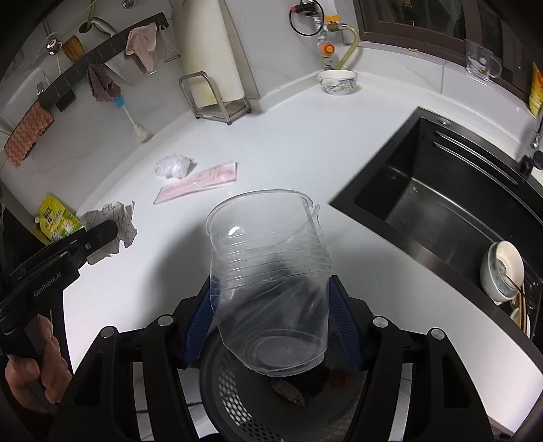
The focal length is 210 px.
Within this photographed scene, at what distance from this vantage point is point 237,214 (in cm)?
11.9

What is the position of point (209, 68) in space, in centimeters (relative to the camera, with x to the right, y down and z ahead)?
(-15.1, -39.2, 37.0)

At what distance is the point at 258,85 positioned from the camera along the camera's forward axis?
17.39 inches

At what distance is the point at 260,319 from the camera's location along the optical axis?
102 millimetres

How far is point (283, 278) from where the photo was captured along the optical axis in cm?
10.7

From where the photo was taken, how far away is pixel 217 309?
0.336 ft

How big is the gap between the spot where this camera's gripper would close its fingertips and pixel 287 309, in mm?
27

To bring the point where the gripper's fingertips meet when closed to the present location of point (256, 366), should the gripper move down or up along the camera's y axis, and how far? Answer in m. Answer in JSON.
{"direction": "down", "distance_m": 0.040}

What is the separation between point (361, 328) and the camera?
7.3cm

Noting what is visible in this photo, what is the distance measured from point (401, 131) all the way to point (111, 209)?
48.3cm

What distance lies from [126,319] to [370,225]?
0.375 metres

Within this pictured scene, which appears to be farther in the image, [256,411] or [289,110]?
[289,110]

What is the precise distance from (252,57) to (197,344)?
0.564 meters

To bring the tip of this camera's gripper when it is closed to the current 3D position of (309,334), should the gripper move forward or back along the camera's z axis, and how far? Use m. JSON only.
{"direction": "back", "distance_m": 0.026}

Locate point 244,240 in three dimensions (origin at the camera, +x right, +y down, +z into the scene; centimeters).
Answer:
(-1.6, 0.4, 11.6)

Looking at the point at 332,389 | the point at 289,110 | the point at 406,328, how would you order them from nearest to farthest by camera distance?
the point at 406,328
the point at 332,389
the point at 289,110

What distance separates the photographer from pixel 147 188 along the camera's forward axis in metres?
0.430

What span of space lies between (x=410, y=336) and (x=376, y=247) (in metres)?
0.166

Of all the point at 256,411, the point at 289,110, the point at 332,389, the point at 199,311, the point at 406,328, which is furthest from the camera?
the point at 289,110

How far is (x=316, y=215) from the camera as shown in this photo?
26.5cm

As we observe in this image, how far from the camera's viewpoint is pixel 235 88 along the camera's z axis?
37.9cm

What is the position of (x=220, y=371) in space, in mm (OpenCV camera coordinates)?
(-84, 221, 271)

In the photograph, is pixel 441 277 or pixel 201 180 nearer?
pixel 441 277

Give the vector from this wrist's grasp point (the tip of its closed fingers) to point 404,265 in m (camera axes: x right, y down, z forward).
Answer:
(0.146, 0.001, 0.070)

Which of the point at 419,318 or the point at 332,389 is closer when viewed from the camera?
the point at 419,318

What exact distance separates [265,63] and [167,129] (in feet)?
1.234

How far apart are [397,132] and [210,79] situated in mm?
433
